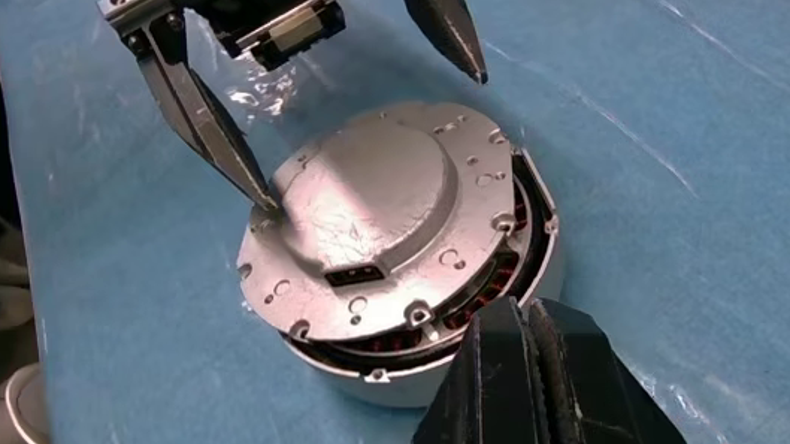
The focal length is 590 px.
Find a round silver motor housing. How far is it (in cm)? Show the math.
Position in the image: (417, 220)
Opposite edges: (286, 340), (519, 148)
Apparent size = √((519 − 286)² + (340 − 148)²) = 302 px
Real size ≈ 8.8 cm
Depth = focal length × real size / apparent size = 590 × 8.8 / 302 = 17.2 cm
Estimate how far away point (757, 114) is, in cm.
20.5
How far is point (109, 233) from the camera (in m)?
0.269
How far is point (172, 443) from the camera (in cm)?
19.9
